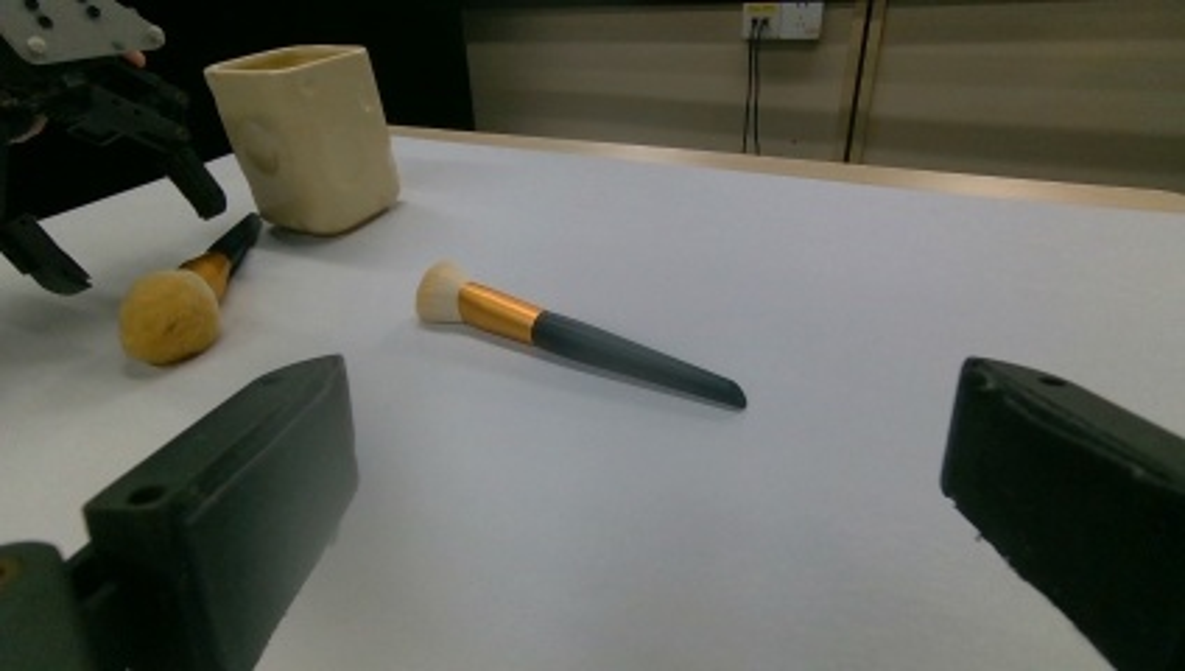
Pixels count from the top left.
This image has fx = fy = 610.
Question: If the robot kept only the left half of the image, would the cup still be visible?
Options: yes | no
Answer: yes

Question: If you guide a person facing the camera toward the cup by clock directions, with 12 straight ahead, is it closer to 9 o'clock or 3 o'clock?
Options: 3 o'clock | 9 o'clock
Answer: 3 o'clock

